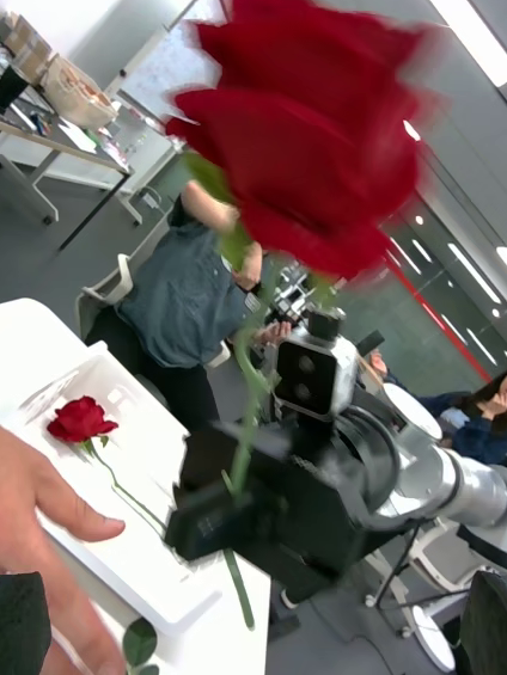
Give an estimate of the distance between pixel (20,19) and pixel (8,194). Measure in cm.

108.4 centimetres.

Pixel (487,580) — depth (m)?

0.093 metres.

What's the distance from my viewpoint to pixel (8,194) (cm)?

310.2 centimetres.

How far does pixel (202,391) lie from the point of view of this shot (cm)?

155.0 centimetres.

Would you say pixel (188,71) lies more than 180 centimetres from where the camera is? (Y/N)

Y.

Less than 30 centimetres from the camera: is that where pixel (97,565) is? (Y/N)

N.

